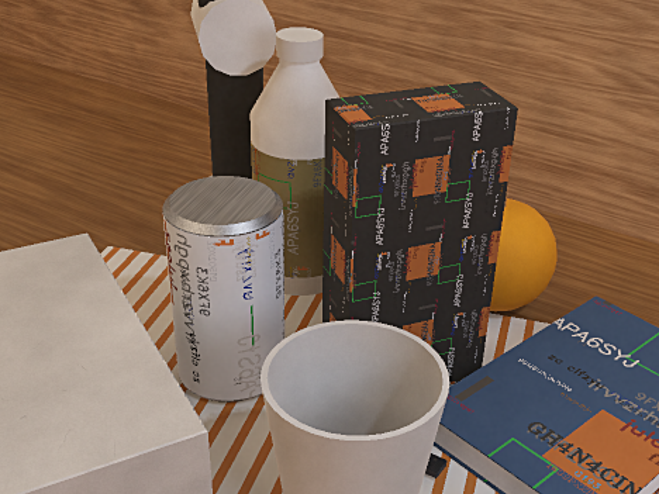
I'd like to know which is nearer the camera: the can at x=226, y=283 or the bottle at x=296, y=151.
the can

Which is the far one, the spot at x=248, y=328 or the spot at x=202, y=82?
the spot at x=202, y=82

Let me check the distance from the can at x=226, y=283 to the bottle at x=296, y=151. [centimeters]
12.6cm

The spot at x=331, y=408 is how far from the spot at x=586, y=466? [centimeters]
14.0cm

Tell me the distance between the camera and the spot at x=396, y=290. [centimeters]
49.3cm

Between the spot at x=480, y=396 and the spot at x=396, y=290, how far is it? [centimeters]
8.2cm

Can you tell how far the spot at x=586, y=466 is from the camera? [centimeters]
46.1cm

